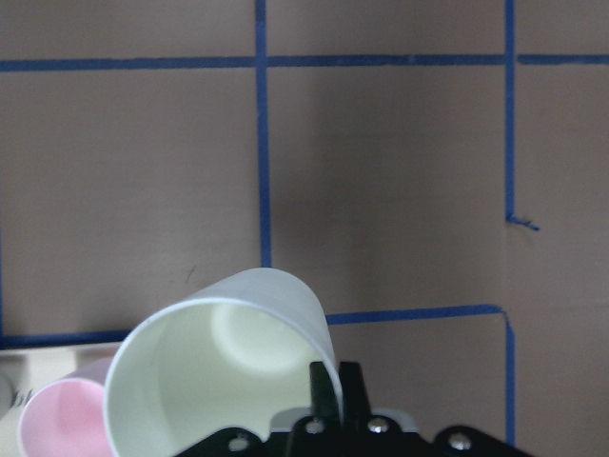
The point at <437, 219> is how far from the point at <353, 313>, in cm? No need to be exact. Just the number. 12
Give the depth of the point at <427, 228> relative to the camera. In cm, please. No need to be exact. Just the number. 43
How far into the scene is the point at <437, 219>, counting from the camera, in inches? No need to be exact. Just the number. 17
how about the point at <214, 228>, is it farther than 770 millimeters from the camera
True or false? false
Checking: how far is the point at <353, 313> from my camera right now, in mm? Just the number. 423
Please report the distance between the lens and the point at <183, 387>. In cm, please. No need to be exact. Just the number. 19
